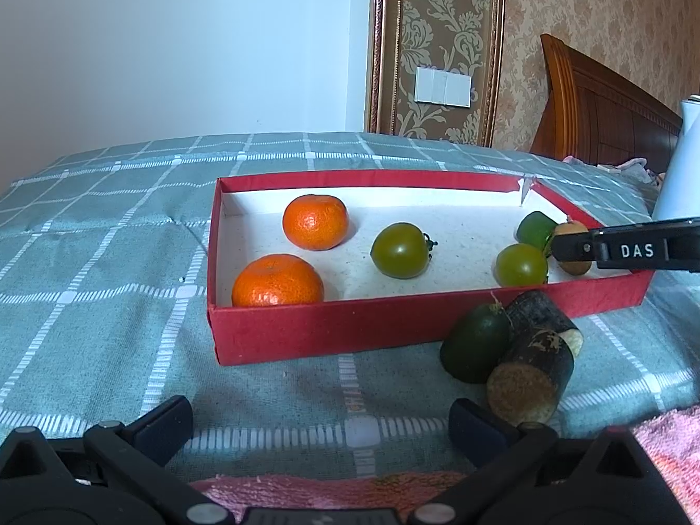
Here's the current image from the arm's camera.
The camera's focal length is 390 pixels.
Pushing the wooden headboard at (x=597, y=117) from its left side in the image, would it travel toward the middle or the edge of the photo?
The edge
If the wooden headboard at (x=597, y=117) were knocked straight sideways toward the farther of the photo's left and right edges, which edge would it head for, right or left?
Left
